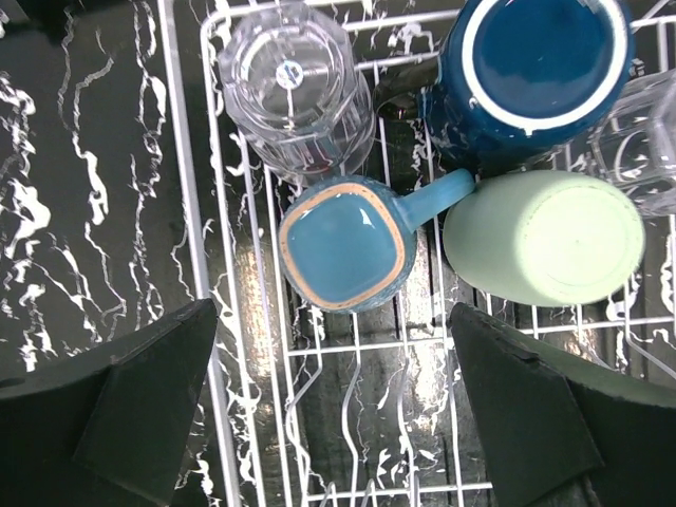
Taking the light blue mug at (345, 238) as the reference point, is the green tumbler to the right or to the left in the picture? right
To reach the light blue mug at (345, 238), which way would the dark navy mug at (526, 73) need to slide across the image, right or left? left
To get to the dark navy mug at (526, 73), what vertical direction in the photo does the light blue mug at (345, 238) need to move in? up
